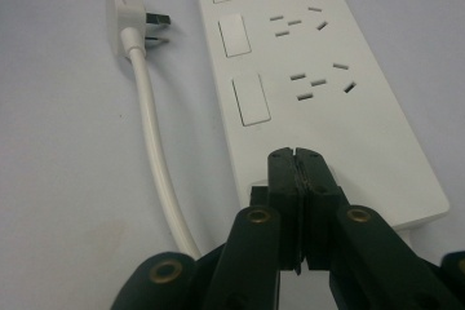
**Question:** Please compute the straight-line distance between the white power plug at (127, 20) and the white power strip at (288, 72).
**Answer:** About 3.9 inches.

